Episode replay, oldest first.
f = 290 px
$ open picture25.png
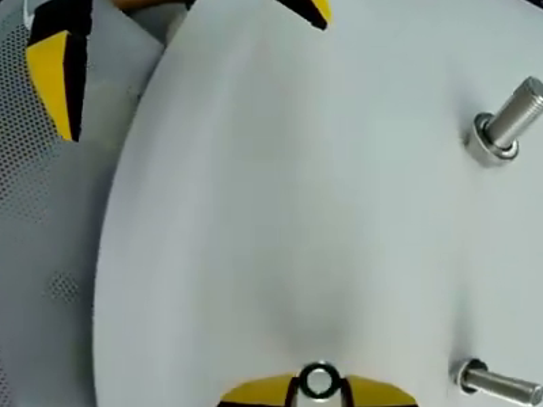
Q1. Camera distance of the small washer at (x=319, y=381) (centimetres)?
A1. 11.2

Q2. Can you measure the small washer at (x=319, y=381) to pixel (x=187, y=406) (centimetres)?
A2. 7.2

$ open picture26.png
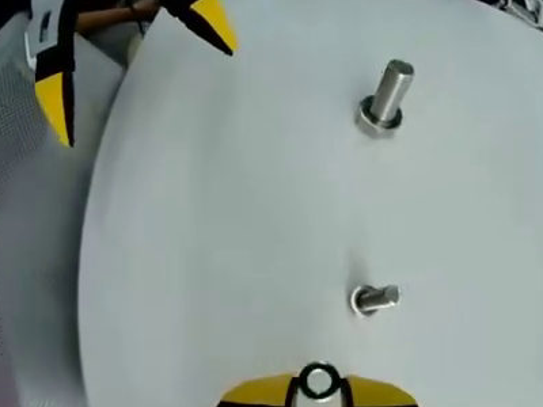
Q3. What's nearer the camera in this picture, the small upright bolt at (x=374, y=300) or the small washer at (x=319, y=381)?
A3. small washer

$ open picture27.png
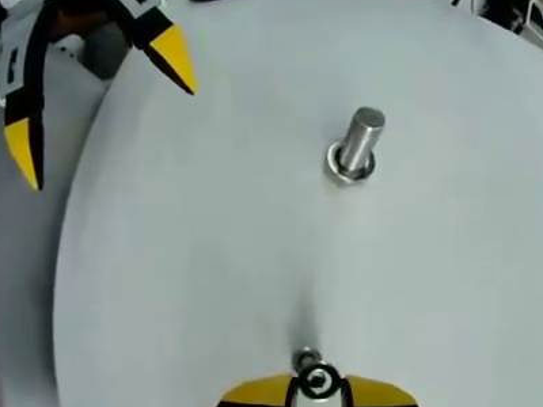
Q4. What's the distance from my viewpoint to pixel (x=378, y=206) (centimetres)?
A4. 20.3

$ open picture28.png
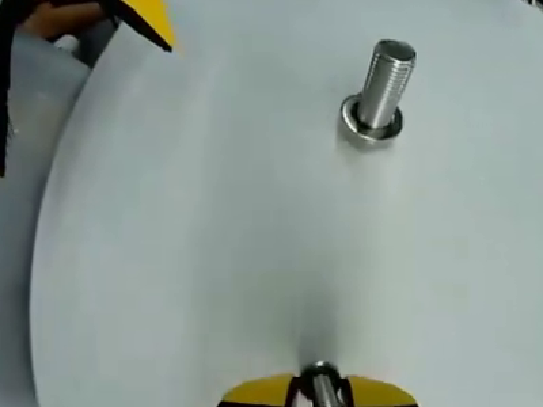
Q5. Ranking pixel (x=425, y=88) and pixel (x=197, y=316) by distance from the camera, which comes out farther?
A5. pixel (x=425, y=88)

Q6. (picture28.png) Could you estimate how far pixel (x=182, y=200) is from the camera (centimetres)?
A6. 16.0

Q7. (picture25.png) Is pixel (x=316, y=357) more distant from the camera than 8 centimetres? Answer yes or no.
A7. Yes

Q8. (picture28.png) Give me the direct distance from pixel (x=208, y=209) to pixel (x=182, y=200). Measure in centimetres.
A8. 1.8

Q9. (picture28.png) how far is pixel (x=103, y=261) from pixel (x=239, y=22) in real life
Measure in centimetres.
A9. 21.7

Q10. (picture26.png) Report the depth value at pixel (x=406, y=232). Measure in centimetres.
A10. 18.6

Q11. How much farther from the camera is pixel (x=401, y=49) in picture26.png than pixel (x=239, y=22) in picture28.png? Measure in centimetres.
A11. 4.2

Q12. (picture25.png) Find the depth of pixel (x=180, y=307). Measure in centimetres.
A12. 13.9

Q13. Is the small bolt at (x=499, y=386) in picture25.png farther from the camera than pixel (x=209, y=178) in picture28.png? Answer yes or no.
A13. No

